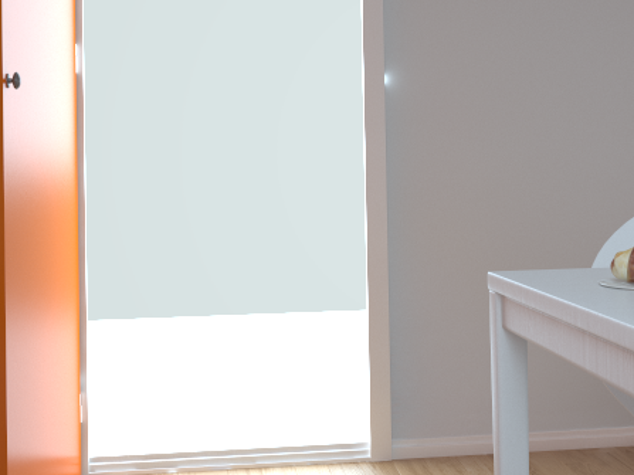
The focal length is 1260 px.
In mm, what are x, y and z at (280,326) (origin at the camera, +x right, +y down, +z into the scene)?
(-444, 1094, 15761)

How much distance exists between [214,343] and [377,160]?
10728 millimetres

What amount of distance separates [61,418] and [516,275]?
2204mm

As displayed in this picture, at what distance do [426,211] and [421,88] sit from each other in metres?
0.39

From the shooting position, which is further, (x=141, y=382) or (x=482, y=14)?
(x=141, y=382)

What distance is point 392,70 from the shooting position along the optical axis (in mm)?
3907

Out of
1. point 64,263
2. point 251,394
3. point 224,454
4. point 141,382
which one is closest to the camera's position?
point 64,263

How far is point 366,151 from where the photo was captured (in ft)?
12.7

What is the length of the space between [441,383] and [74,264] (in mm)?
1186

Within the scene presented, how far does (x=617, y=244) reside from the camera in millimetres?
1930

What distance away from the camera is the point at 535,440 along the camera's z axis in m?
3.99

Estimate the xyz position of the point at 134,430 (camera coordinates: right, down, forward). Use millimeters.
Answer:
(-1386, 1461, 9875)

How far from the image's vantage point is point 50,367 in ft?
11.2

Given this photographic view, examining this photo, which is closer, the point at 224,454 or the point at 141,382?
the point at 224,454

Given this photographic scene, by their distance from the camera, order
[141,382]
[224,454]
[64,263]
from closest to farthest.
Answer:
1. [64,263]
2. [224,454]
3. [141,382]

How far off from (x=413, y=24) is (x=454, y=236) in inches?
26.7

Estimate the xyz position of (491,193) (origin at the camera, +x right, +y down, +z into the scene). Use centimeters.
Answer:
(55, -14, 396)

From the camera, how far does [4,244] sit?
9.59ft

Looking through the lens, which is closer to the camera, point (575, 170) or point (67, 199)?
point (67, 199)

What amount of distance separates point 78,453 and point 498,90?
168cm

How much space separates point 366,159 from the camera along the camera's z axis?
12.7 feet

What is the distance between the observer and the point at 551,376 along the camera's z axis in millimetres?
4005

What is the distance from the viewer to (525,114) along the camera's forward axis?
13.0ft
